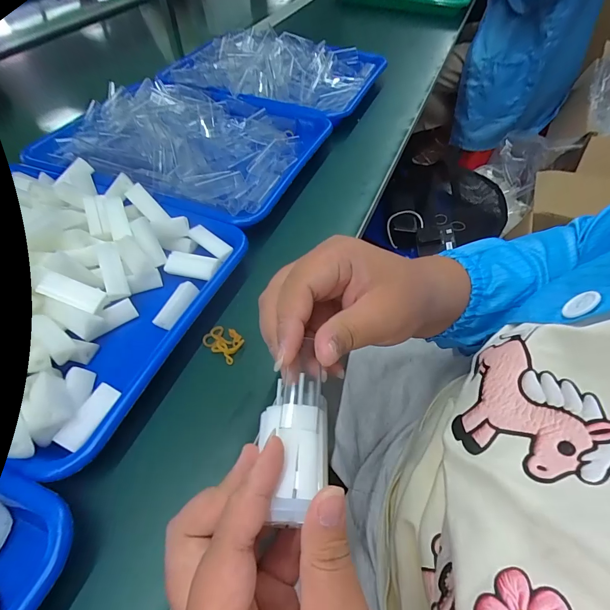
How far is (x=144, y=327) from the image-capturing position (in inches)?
11.84

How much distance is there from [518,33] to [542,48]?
0.285ft

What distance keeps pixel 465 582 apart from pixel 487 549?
17 millimetres

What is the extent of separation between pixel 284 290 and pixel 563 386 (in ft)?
0.496

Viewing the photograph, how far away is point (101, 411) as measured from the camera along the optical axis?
24.4cm

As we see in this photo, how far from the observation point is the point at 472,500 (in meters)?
0.173

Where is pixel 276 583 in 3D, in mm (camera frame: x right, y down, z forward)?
(-15, 143, 182)

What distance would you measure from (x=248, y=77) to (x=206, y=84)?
0.235 ft

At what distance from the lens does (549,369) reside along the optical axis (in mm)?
177

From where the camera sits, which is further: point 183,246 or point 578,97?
point 578,97

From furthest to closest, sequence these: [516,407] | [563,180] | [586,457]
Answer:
[563,180] → [516,407] → [586,457]

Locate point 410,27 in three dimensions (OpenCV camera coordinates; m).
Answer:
(0.251, -0.660, 0.840)

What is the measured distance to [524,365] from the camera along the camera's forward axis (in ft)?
0.598

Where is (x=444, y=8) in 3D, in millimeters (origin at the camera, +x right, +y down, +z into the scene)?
(336, -717, 854)

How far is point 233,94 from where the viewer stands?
0.509 metres

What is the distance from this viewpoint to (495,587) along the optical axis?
146 millimetres

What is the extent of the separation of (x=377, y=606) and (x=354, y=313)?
0.246m

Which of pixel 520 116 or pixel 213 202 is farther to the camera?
pixel 520 116

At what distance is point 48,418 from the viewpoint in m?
0.219

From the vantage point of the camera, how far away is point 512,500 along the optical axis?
6.17 inches

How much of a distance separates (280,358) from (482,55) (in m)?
1.384

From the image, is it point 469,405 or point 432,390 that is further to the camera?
point 432,390

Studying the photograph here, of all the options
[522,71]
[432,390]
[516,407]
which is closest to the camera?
[516,407]
